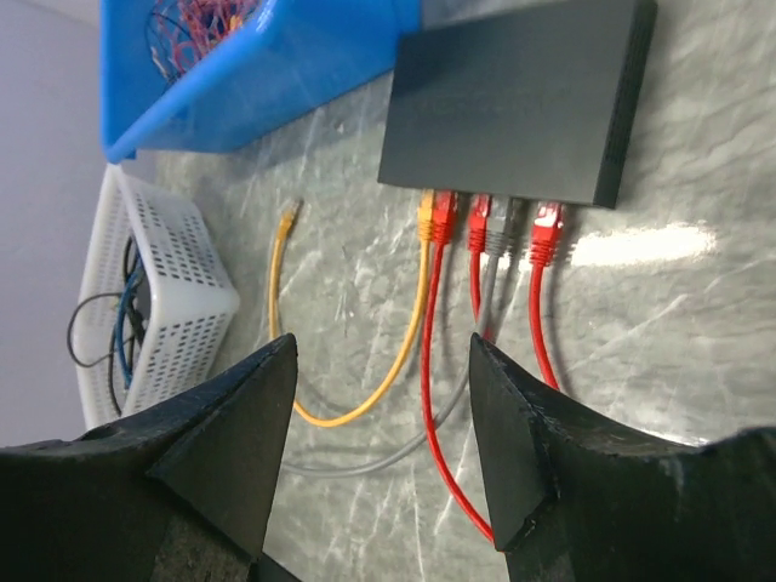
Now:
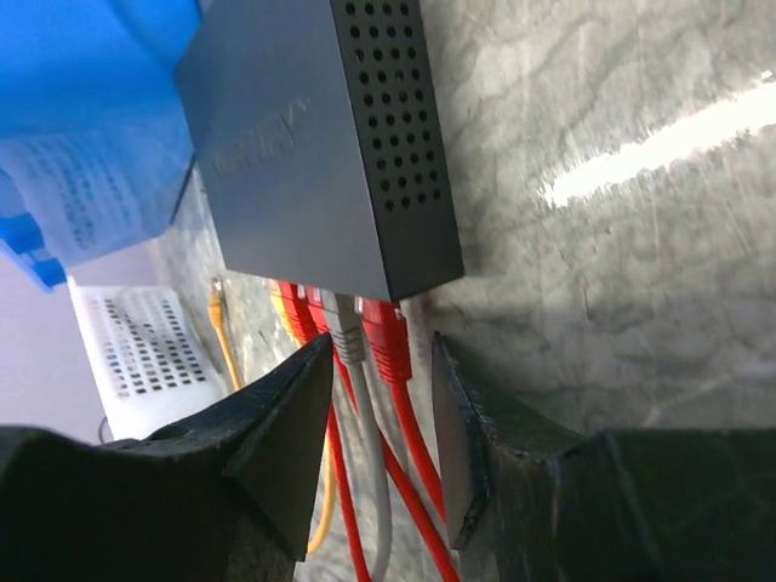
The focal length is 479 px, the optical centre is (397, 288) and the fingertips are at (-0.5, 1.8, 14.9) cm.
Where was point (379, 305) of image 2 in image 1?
[557, 215]
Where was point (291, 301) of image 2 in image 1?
[445, 211]
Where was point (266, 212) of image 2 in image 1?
[480, 144]
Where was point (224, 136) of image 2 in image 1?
[446, 92]
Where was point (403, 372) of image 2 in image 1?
[549, 260]
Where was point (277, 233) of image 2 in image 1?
[486, 158]
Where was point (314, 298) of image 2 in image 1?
[482, 208]
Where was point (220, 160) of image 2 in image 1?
[429, 105]
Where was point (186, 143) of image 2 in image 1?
[337, 87]
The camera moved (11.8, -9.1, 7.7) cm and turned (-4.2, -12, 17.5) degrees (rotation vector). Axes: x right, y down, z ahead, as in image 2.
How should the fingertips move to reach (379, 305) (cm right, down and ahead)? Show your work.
Match in image 1: (557, 215)
Lens distortion: small
Corrected for the turn = (557, 215) rotated by (4.2, 12, -17.5) degrees = (642, 104)
Parallax in x = 642 - 379 = 263 px
Pixels from centre = 642 - 397 = 245 px
Depth = (focal length * move right - pixels from centre * move ahead) / parallax = (479 * 11.8 - 245 * 7.7) / 263 = (5652.2 - 1886.5) / 263 = 3765.7 / 263 = 14.3 cm
Right of the camera = (x - centre x) * depth / focal length = (379 - 397) * 14.3 / 479 = -0.5 cm
Down from the camera = (y - centre y) * depth / focal length = (305 - 288) * 14.3 / 479 = 0.5 cm
Offset = (right, down, depth) - fingertips = (-0.5, 0.5, 14.3) - (-0.5, 1.8, 14.9) = (0.0, -1.3, -0.6) cm
Would closing now pinch that exact spot? maybe
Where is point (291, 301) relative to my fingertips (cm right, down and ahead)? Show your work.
Match in image 1: (445, 211)
Lens distortion: small
Corrected for the turn = (445, 211) rotated by (4.2, 12, -17.5) degrees = (517, 144)
Parallax in x = 517 - 291 = 226 px
Pixels from centre = 517 - 397 = 120 px
Depth = (focal length * move right - pixels from centre * move ahead) / parallax = (479 * 11.8 - 120 * 7.7) / 226 = (5652.2 - 924) / 226 = 4728.2 / 226 = 20.9 cm
Right of the camera = (x - centre x) * depth / focal length = (291 - 397) * 20.9 / 479 = -4.6 cm
Down from the camera = (y - centre y) * depth / focal length = (301 - 288) * 20.9 / 479 = 0.6 cm
Offset = (right, down, depth) - fingertips = (-4.6, 0.6, 20.9) - (-0.5, 1.8, 14.9) = (-4.1, -1.2, 6.0) cm
Would closing now pinch that exact spot? no
